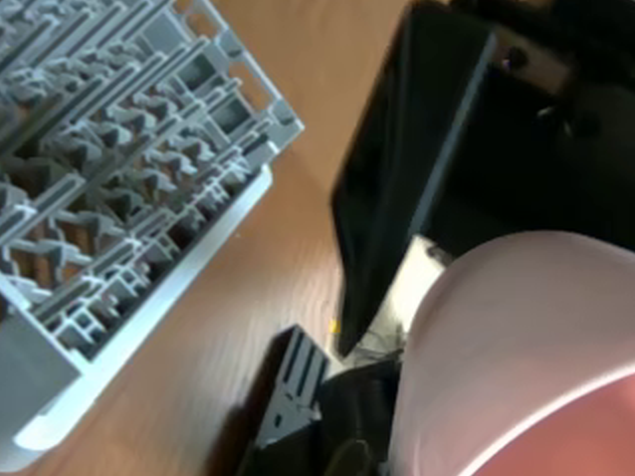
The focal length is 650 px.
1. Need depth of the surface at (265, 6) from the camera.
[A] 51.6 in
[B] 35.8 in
B
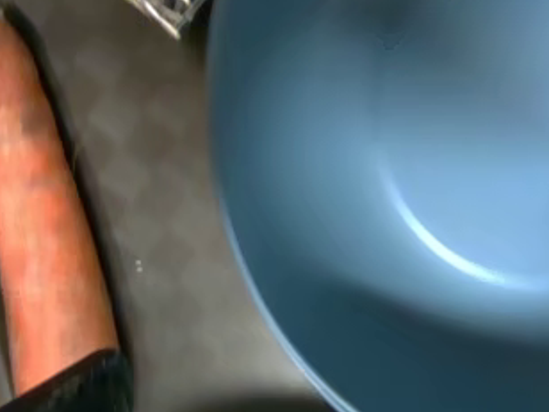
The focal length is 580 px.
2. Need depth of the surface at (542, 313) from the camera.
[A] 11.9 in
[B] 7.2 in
B
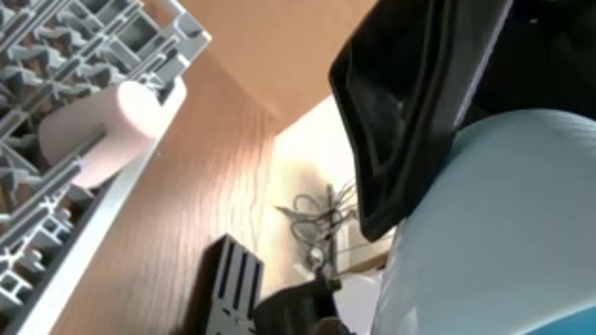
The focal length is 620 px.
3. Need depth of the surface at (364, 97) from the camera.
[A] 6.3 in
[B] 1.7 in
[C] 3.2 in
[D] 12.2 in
A
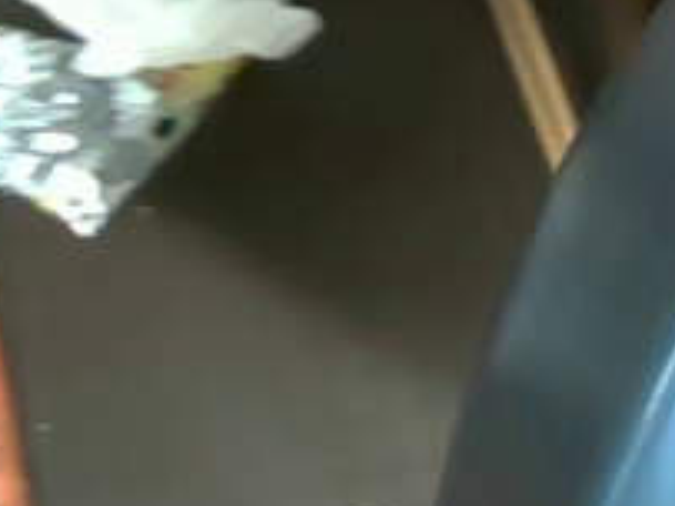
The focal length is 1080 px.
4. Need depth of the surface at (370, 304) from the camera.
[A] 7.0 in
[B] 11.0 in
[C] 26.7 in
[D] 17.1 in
D
